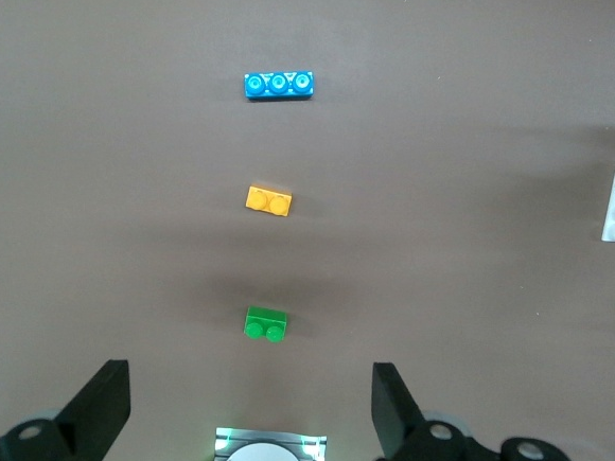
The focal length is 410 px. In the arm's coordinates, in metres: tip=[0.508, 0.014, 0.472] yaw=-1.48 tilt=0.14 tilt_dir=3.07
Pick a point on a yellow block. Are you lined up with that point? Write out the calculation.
Yellow block: at (262, 199)
Going straight down, the gripper lands at: (279, 185)
Offset right in the image ≈ -0.023 m
Offset up in the image ≈ -0.015 m
Image right, in the arm's axes = (cos(yaw), sin(yaw)) = (cos(-1.48), sin(-1.48)) = (0.091, -0.996)
Image up, in the arm's axes = (-sin(yaw), cos(yaw)) = (0.996, 0.091)
Move = offset right × image right + offset up × image up = -0.023 × (0.091, -0.996) + (-0.015) × (0.996, 0.091) = (-0.017, 0.022) m
Goal = tip + move = (0.508, 0.014) + (-0.017, 0.022) = (0.491, 0.036) m
Length of the move = √((-0.017)² + 0.022²) = 0.028 m
Lined up (within 0.02 m)? 0.028 ≥ 0.02, so no
